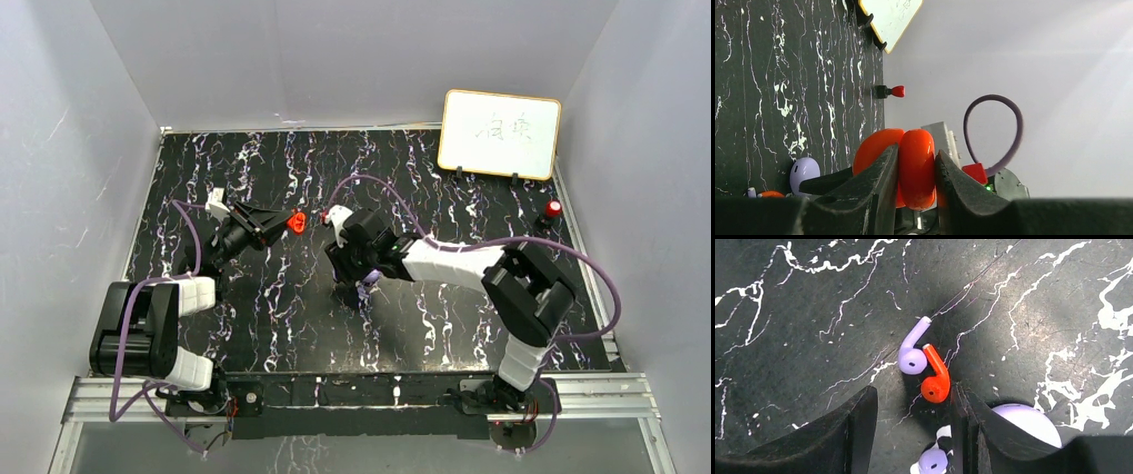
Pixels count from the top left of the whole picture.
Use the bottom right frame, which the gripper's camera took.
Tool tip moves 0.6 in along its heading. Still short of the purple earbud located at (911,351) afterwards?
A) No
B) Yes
B)

